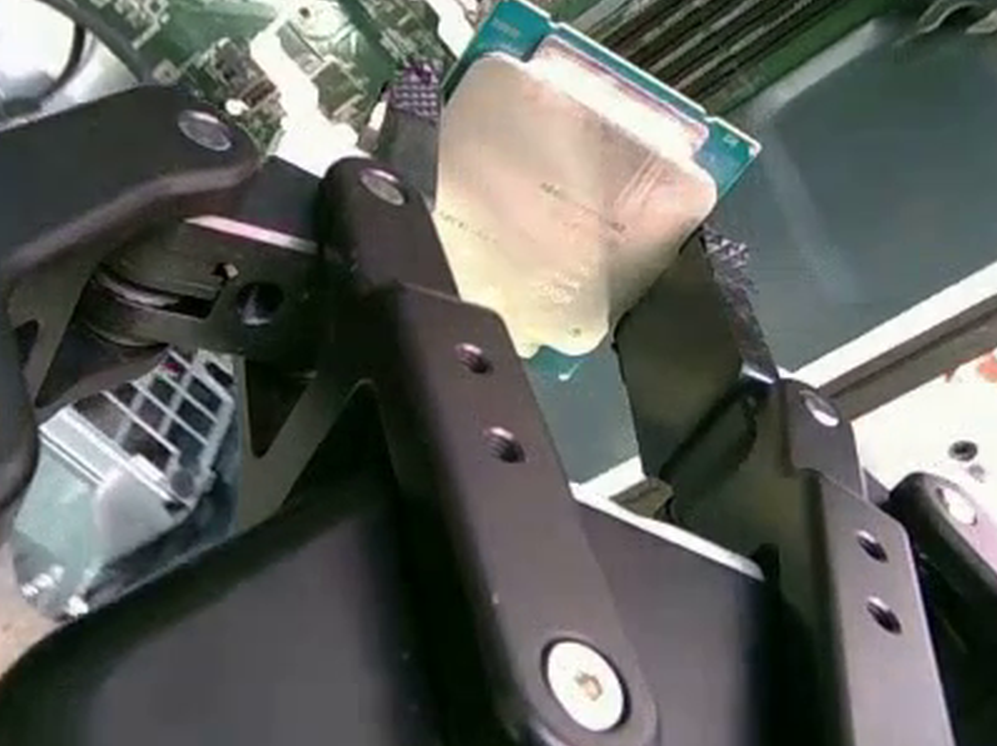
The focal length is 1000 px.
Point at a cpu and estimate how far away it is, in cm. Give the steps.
Pixel: (579, 183)
Edge pixels: (439, 123), (667, 265)
Size in pixels = sqrt((667 - 439)^2 + (265 - 123)^2) = 269 px
Physical size ≈ 4.1 cm
Distance from the camera = focal length * physical size / size in pixels = 1000 * 4.1 / 269 = 15.2 cm
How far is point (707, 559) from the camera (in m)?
0.091
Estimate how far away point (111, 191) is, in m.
0.089
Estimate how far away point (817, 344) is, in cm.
22.2
